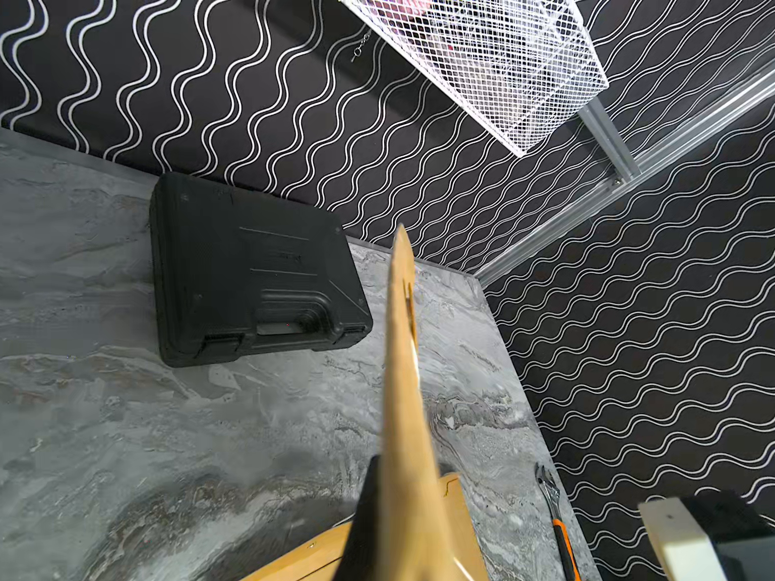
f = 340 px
The black tool case has a width of 22.2 centimeters.
The depth at the black tool case is 35.7 centimeters.
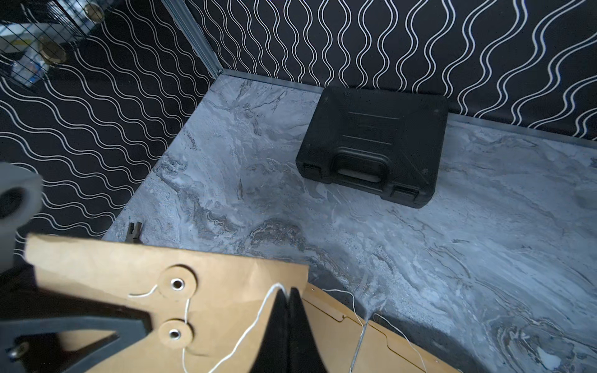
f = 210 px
The depth at the black tool case is 37.5 centimeters.
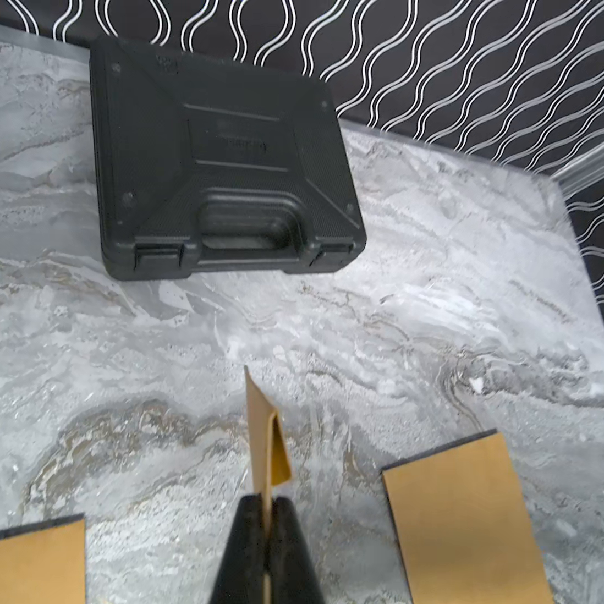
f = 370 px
The depth at the black case is 30.2 centimeters.
